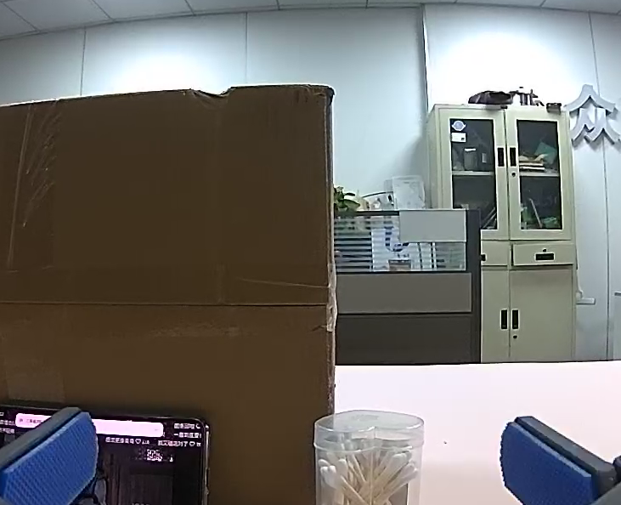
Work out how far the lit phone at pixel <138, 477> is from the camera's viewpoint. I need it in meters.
0.4
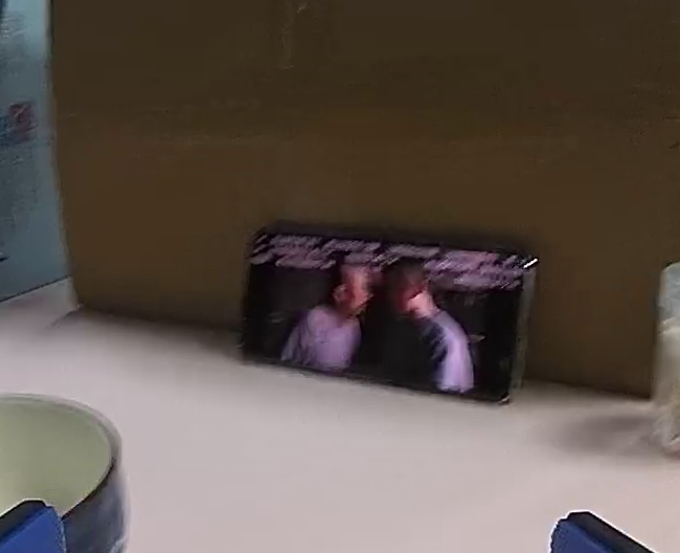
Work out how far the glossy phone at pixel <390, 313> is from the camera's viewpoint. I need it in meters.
0.4
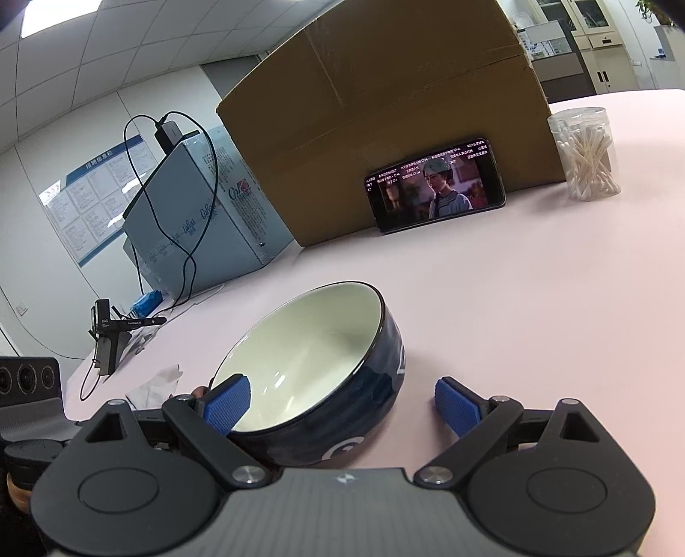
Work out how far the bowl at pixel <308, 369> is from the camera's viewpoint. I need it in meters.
0.2
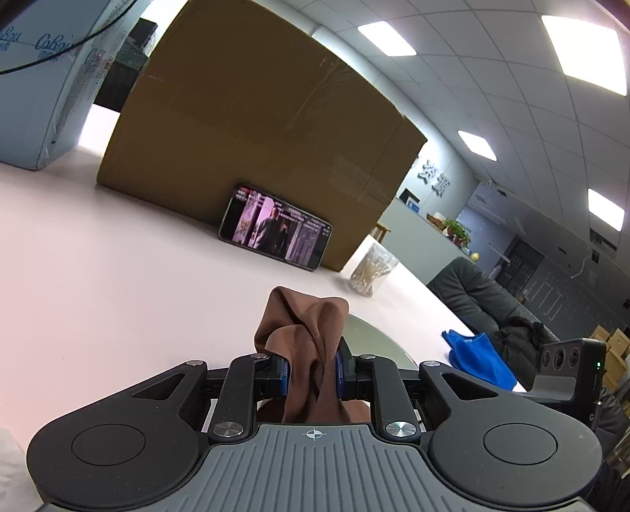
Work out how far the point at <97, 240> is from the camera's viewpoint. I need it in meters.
0.2
